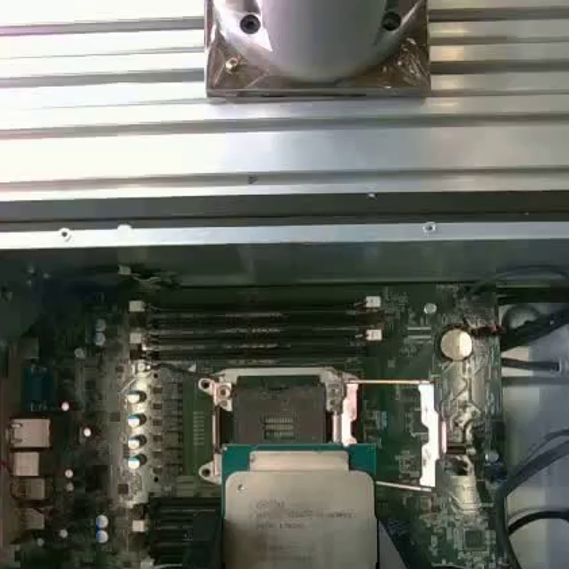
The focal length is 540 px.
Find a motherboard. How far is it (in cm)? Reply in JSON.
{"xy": [147, 381], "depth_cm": 34.7}
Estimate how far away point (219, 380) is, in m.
0.345
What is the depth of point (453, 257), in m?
0.275
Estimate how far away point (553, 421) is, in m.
0.354
